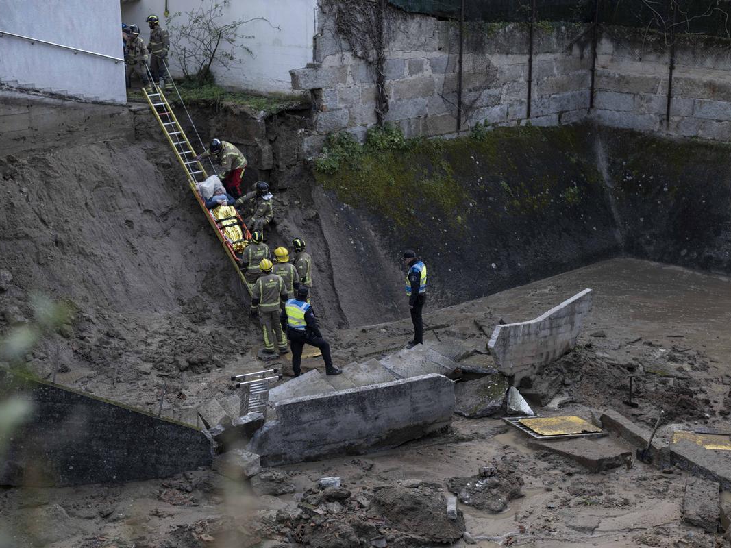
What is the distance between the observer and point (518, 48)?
19.8 m

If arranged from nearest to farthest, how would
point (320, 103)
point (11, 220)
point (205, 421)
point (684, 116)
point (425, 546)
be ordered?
point (425, 546), point (205, 421), point (11, 220), point (320, 103), point (684, 116)

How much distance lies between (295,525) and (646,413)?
17.9 ft

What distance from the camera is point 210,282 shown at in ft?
49.6

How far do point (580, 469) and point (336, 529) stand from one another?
3.29 m

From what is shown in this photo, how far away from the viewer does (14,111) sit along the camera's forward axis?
14.9m

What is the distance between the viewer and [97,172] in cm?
1526

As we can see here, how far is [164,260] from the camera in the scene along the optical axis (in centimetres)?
1503

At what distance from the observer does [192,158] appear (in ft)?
54.4

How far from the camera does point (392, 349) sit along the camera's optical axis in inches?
574

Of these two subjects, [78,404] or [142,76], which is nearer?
[78,404]

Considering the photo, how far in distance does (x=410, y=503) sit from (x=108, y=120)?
9606 mm

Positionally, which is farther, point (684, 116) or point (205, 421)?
point (684, 116)

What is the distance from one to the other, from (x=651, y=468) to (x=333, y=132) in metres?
8.67

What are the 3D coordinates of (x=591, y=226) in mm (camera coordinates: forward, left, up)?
(19729, -4811, 1013)

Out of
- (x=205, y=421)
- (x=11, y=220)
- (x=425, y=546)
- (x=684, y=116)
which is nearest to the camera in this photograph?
(x=425, y=546)

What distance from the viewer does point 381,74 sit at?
17.4m

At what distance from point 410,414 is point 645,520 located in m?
3.11

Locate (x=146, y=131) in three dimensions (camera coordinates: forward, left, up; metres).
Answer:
(16.47, 3.88, 2.53)

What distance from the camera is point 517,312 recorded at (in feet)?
53.0

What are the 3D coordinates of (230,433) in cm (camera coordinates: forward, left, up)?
(1067, 155, -184)

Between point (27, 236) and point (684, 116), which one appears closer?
point (27, 236)

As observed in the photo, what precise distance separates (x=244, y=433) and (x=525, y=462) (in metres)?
3.38
